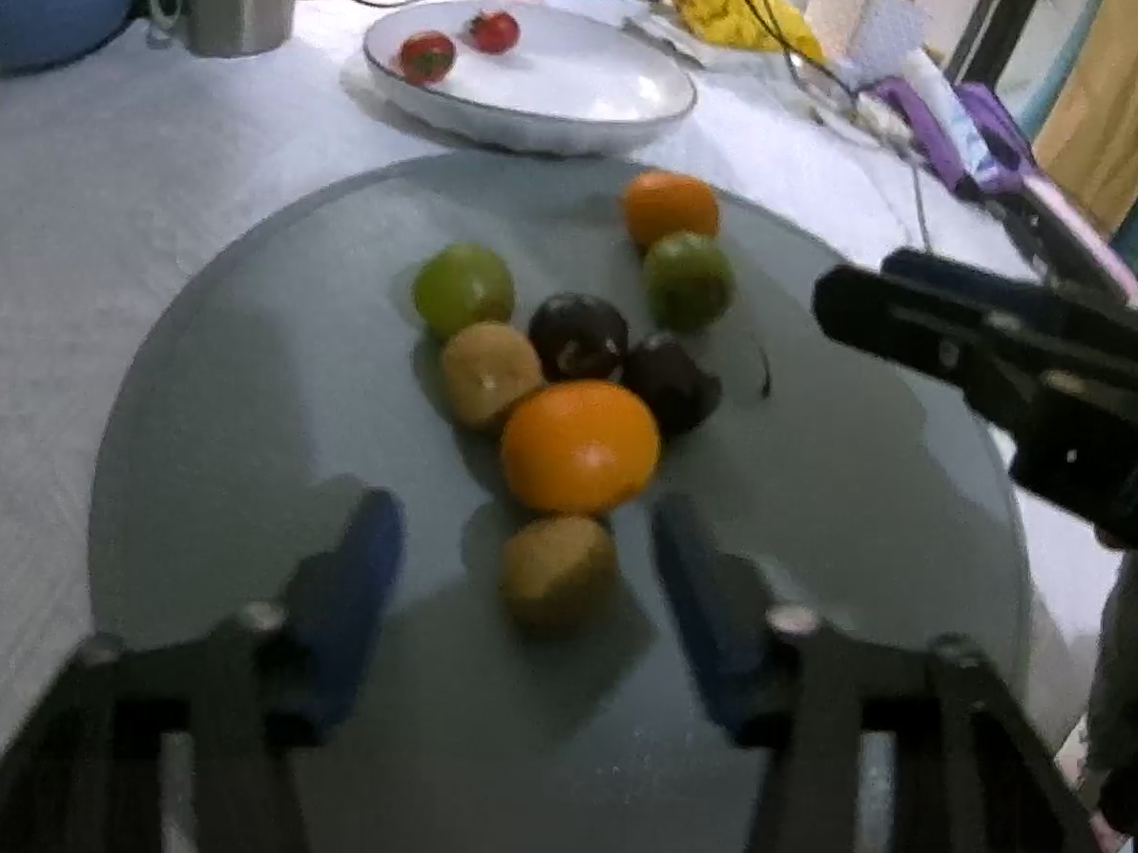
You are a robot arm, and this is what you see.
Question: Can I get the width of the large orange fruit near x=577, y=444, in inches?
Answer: That'd be about 1.4 in.

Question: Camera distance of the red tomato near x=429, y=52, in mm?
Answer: Somewhere near 262 mm.

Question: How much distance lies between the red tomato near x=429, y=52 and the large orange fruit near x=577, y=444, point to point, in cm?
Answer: It's about 22.9 cm.

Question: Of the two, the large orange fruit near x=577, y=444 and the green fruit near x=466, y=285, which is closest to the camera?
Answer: The nearer one is the large orange fruit.

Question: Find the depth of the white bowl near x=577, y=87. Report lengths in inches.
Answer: Roughly 12.1 in from the viewpoint.

